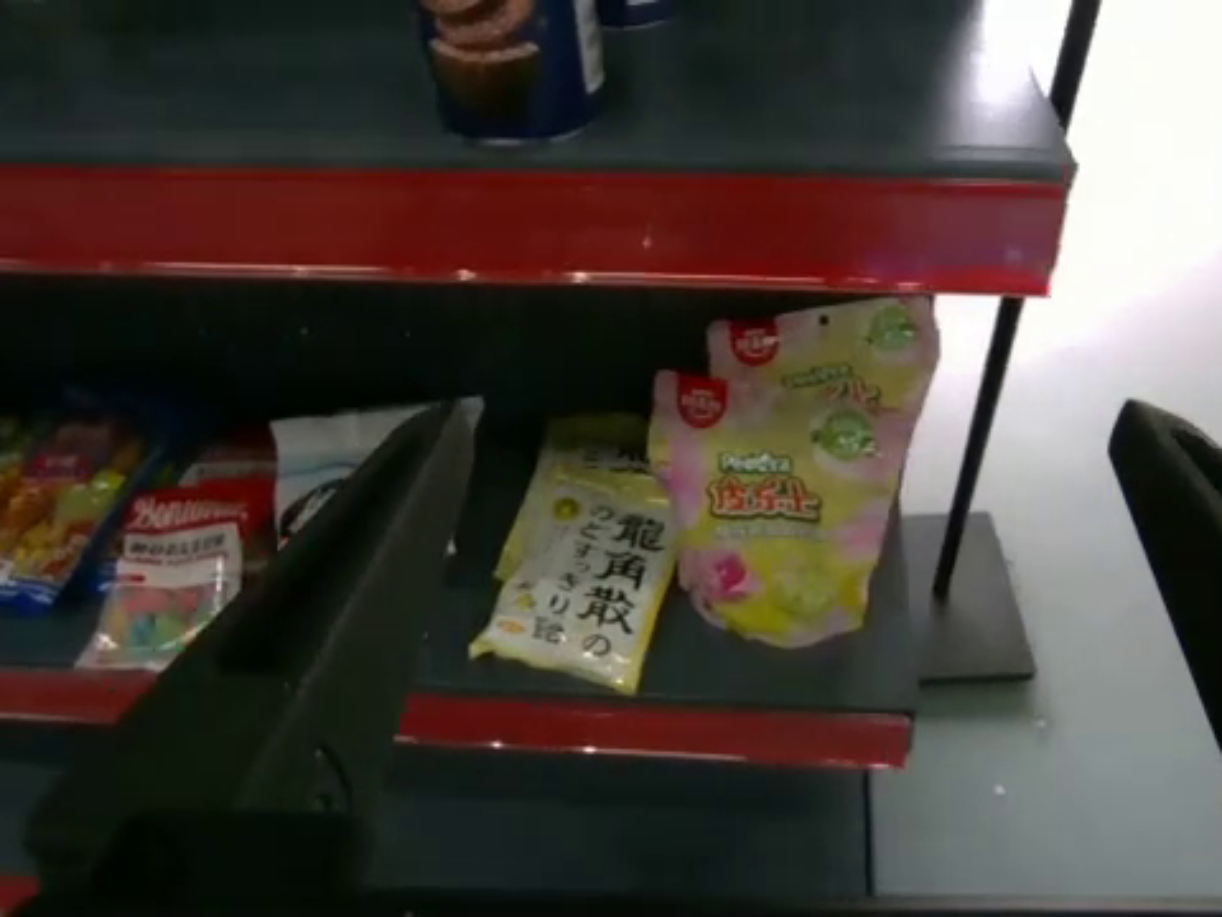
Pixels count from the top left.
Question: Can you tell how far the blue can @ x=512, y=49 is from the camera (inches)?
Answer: Roughly 11.8 in.

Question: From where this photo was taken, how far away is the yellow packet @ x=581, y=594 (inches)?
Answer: I'd estimate 25.8 in.

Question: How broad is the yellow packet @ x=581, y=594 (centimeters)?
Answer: I'd put it at 11.6 cm.

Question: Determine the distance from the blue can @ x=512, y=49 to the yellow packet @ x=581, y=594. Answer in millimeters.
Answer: Approximately 437 mm.

